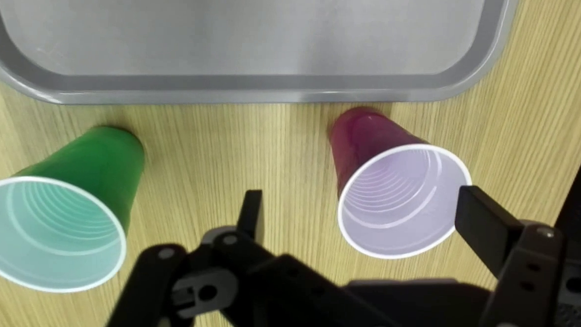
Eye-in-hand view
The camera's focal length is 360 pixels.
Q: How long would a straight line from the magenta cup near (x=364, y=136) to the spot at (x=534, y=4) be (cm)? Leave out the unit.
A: 19.3
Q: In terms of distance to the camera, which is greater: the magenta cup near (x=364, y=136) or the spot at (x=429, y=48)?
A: spot at (x=429, y=48)
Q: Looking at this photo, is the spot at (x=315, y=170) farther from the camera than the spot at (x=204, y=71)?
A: Yes
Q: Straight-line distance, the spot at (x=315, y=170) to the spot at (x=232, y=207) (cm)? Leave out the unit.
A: 9.4
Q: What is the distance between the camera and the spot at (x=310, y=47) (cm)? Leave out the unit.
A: 29.9
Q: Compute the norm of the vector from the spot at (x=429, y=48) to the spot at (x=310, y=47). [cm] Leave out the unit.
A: 10.3
